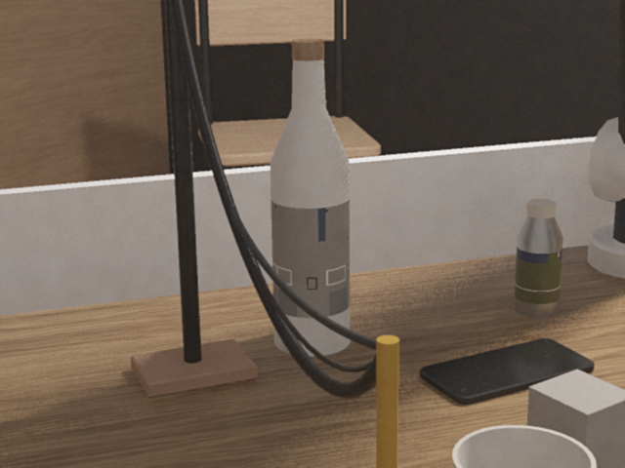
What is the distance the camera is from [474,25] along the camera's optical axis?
11.595ft

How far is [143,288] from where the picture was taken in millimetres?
1323

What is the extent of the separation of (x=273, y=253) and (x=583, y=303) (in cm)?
36.1

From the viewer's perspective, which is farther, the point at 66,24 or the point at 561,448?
the point at 66,24

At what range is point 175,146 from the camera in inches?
37.78

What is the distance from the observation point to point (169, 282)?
133.1 cm

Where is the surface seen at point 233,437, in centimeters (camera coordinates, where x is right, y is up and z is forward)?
(-6.5, -16.9, 91.3)

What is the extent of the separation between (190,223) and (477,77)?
272.0cm

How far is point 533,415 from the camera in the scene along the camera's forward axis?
83.5 centimetres

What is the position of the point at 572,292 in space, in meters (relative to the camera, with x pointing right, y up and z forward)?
(0.291, -0.065, 1.228)

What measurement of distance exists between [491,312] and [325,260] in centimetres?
22.9

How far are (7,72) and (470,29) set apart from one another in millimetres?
1542

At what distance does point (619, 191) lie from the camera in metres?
1.260

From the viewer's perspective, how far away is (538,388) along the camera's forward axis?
32.67 inches

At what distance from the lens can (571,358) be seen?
103.6cm

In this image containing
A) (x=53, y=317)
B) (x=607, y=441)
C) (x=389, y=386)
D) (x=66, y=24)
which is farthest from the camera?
(x=66, y=24)

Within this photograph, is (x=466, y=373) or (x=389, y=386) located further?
(x=466, y=373)
